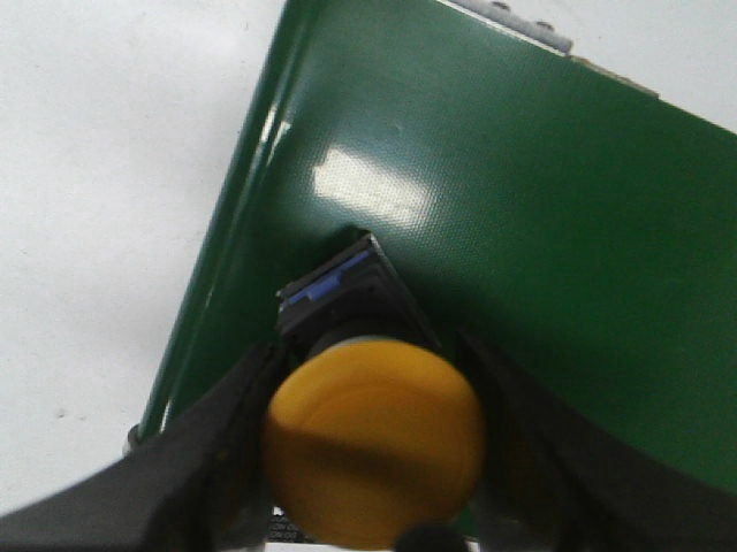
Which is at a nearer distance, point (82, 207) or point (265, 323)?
point (265, 323)

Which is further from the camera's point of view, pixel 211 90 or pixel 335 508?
pixel 211 90

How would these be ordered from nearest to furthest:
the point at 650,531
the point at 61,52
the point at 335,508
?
1. the point at 650,531
2. the point at 335,508
3. the point at 61,52

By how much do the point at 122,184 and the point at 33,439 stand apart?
0.11 m

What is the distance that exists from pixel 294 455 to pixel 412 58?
0.371ft

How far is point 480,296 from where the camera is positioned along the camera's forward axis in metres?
0.17

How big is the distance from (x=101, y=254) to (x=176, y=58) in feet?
0.27

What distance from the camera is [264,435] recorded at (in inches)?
3.77

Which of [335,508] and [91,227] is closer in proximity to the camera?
[335,508]

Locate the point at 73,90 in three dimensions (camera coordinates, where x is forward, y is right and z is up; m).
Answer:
(0.213, -0.111, 0.060)

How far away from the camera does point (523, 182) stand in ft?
0.56

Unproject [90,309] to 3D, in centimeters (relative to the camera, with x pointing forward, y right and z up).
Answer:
(22.7, -11.1, -2.4)

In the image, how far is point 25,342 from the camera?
0.23 m

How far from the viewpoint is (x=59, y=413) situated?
0.761ft

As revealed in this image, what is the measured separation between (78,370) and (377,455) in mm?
183

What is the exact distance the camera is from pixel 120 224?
0.22 metres

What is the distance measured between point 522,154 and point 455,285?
4.4 centimetres

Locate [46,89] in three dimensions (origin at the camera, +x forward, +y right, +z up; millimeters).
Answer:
(212, -120, 60)

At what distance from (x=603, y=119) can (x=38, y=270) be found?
0.21 m

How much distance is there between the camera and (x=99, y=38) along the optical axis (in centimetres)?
21.2

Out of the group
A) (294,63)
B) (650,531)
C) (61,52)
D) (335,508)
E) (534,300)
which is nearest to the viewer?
(650,531)

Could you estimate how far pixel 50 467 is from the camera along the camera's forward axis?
23.5cm

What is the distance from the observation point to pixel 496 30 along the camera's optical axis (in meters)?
0.16
